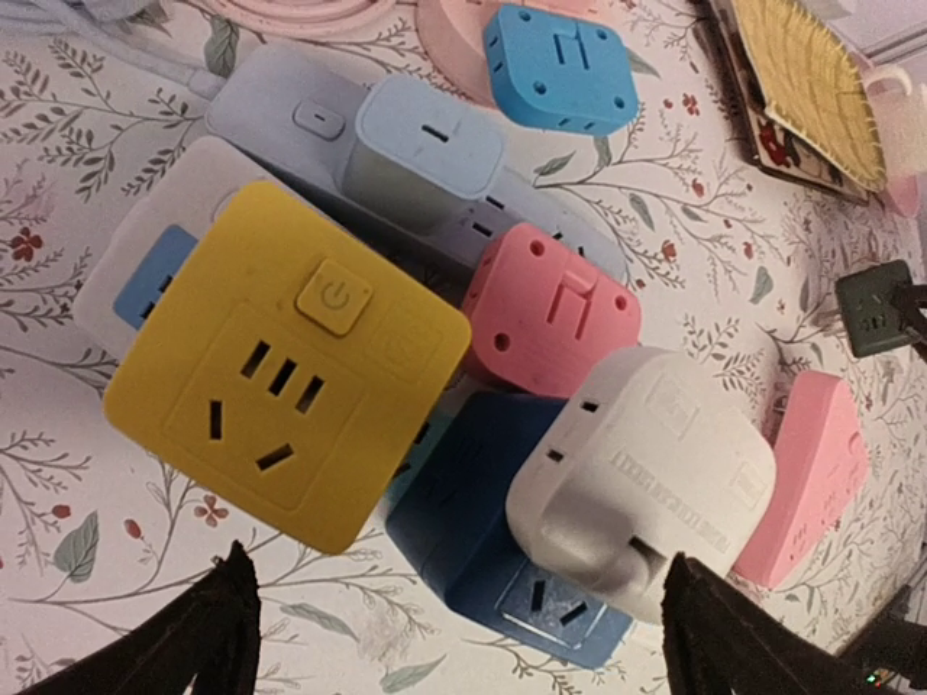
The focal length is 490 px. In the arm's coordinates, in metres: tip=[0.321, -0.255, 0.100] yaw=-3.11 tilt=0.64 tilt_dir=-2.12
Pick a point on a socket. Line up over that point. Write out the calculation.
Socket: pixel (291, 365)
Where the gripper would land: (437, 567)
Error right in the picture ≈ -0.032 m
Error up in the picture ≈ 0.047 m
Picture right, in the arm's axes = (cos(yaw), sin(yaw)) = (cos(-3.11), sin(-3.11)) = (-1.000, -0.032)
Picture up, in the arm's axes = (-sin(yaw), cos(yaw)) = (0.032, -1.000)
Move = error right × picture right + error up × picture up = -0.032 × (-1.000, -0.032) + 0.047 × (0.032, -1.000) = (0.034, -0.046) m
Goal = tip + move = (0.321, -0.255) + (0.034, -0.046) = (0.355, -0.301) m
Length of the move = √(0.034² + (-0.046)²) = 0.057 m
Lined up before the move (within 0.02 m)? 0.057 ≥ 0.02, so no
